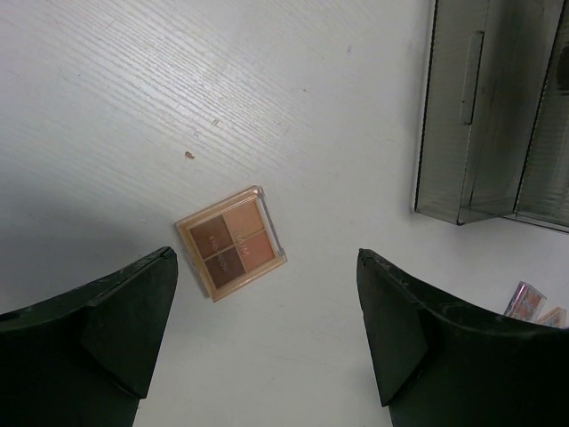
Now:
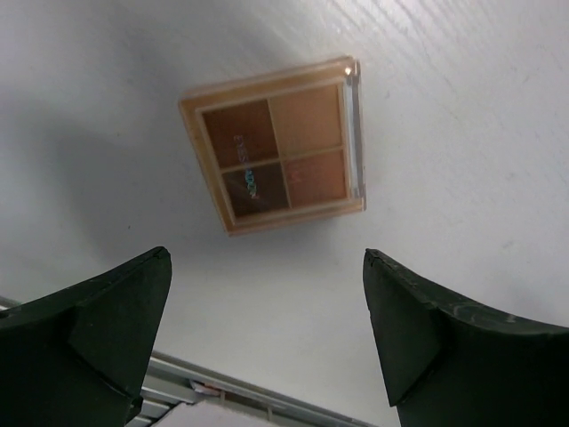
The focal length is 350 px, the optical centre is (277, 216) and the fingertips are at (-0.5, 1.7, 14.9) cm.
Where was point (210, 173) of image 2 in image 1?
[198, 263]
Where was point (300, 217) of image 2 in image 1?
[253, 276]
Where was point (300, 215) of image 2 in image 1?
[253, 275]
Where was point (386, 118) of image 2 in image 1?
[281, 209]
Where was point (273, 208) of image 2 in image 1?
[237, 276]
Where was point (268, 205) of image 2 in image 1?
[234, 274]
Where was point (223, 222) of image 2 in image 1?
[209, 293]
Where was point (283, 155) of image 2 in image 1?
[236, 242]
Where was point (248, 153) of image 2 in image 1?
[218, 245]
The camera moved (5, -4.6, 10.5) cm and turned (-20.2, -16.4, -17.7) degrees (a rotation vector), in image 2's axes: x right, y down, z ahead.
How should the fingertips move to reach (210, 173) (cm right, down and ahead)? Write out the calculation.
In image 1: (198, 263)
Lens distortion: small
Without the rotation = (198, 263) rotated by (20.2, 16.4, 17.7) degrees = (307, 129)
Shift in x = 307 - 210 = 97 px
Pixels from centre = 307 - 277 = 30 px
Depth = (focal length * move right - pixels from centre * move ahead) / shift = (350 * 5 - 30 * 10.5) / 97 = (1750 - 315) / 97 = 1435 / 97 = 14.8 cm
Right of the camera = (x - centre x) * depth / focal length = (210 - 277) * 14.8 / 350 = -2.8 cm
Down from the camera = (y - centre y) * depth / focal length = (173 - 216) * 14.8 / 350 = -1.8 cm
From the fingertips = (right, down, depth) - fingertips = (-2.8, -1.8, 14.8) - (-0.5, 1.7, 14.9) = (-2.3, -3.5, -0.1) cm
Between the fingers? no
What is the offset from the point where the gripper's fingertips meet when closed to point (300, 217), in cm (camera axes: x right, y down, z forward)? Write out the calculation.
In image 1: (253, 276)
Lens distortion: small
Without the rotation = (253, 276) rotated by (20.2, 16.4, 17.7) degrees = (356, 158)
Shift in y = 158 - 217 = -59 px
Pixels from centre = 158 - 216 = -58 px
Depth = (focal length * move down - pixels from centre * move ahead) / shift = (350 * (-4.6) - (-58) * 10.5) / (-59) = (-1610 - (-609)) / (-59) = -1001 / (-59) = 17.0 cm
Right of the camera = (x - centre x) * depth / focal length = (300 - 277) * 17.0 / 350 = 1.1 cm
Down from the camera = (y - centre y) * depth / focal length = (217 - 216) * 17.0 / 350 = 0.0 cm
From the fingertips = (right, down, depth) - fingertips = (1.1, 0.0, 17.0) - (-0.5, 1.7, 14.9) = (1.6, -1.7, 2.1) cm
Between the fingers? no
